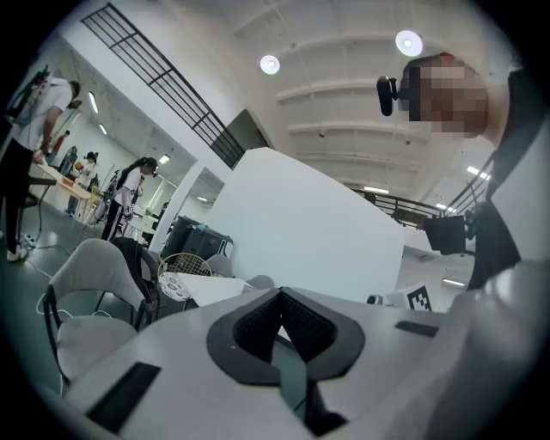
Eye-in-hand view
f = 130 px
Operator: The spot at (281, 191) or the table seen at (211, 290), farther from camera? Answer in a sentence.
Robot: The spot at (281, 191) is more distant.
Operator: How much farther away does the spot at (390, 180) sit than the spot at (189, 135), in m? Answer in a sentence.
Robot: It's 2.34 metres farther away.
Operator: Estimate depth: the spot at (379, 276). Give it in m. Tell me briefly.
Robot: Estimated at 1.21 metres.
